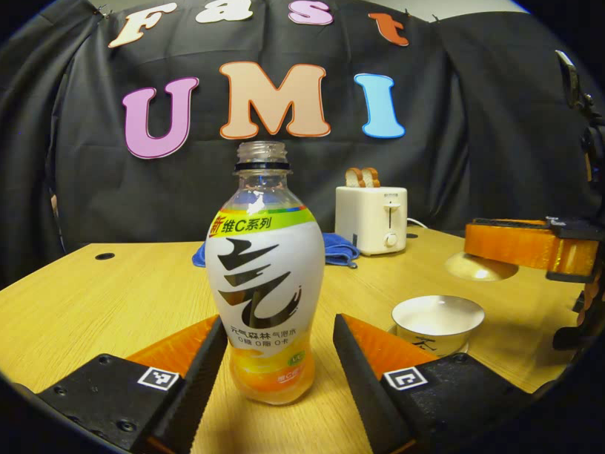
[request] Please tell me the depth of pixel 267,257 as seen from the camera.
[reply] 98 millimetres
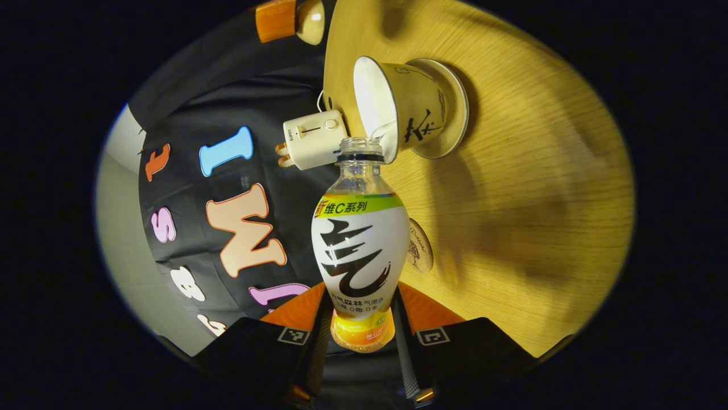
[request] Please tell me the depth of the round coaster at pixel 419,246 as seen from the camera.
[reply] 243 millimetres
